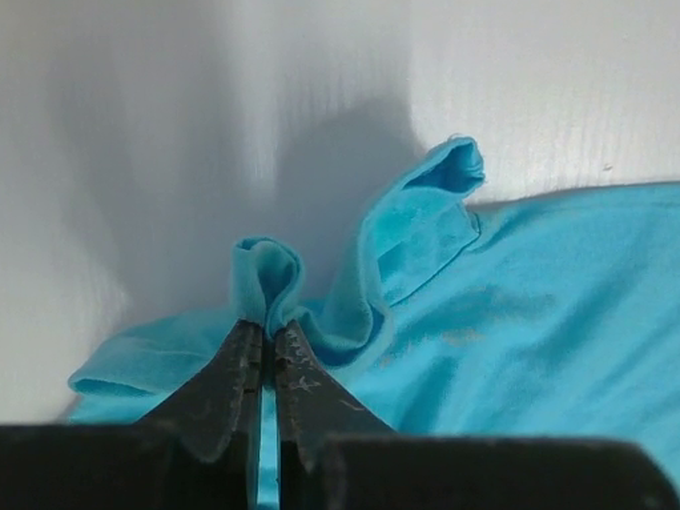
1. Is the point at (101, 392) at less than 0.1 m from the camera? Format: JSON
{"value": false}
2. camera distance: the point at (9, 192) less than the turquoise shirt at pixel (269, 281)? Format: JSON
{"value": false}
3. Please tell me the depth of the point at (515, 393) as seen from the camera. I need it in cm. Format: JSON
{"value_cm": 25.6}
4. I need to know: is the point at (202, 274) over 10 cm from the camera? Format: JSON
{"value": true}
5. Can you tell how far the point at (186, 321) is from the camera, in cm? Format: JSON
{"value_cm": 22.1}
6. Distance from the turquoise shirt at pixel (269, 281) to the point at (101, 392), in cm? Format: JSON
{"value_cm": 11.8}
